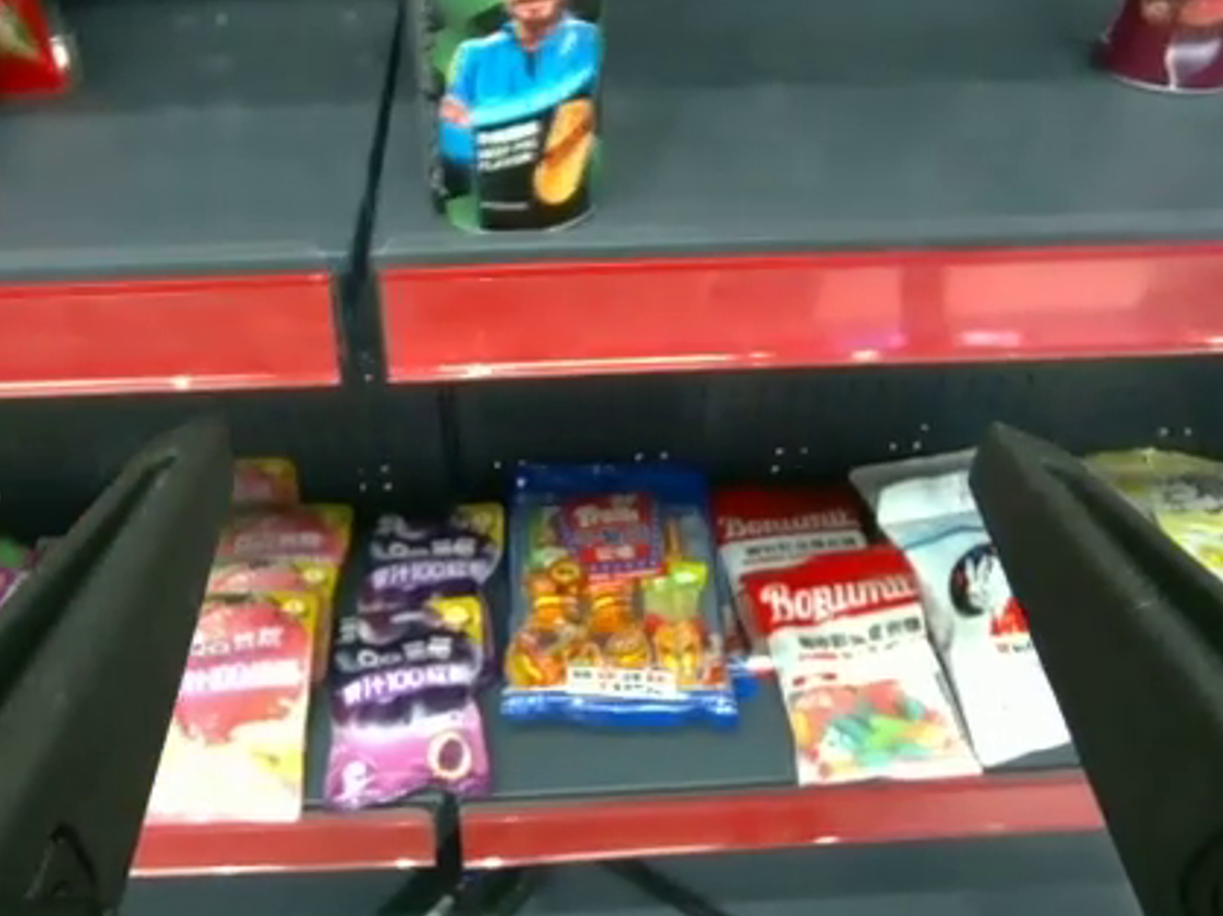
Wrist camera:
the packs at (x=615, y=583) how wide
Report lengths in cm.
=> 14.8
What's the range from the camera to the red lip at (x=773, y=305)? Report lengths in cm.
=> 33.8
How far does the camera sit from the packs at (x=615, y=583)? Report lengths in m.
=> 0.708
